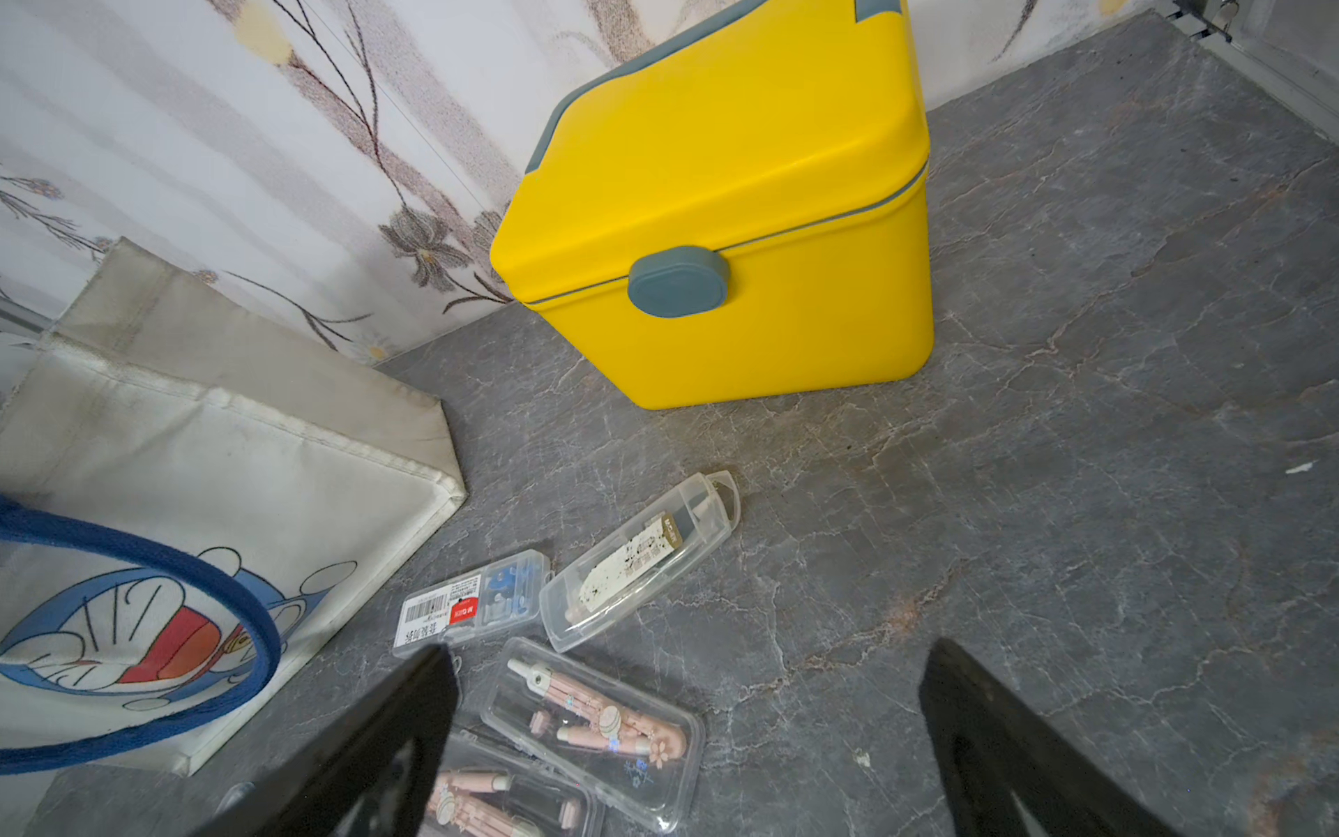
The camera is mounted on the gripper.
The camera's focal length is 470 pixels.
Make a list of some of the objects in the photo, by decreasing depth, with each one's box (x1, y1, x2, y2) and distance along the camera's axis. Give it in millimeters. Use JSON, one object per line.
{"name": "clear plastic tray", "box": [392, 550, 550, 658], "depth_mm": 317}
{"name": "clear plastic tray", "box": [540, 471, 740, 652], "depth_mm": 276}
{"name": "clear plastic tray", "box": [418, 732, 605, 837], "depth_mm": 267}
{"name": "white Doraemon bag", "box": [0, 241, 465, 773], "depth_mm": 263}
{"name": "clear plastic tray", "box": [482, 638, 704, 834], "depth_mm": 236}
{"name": "yellow storage box", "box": [492, 0, 933, 409], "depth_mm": 184}

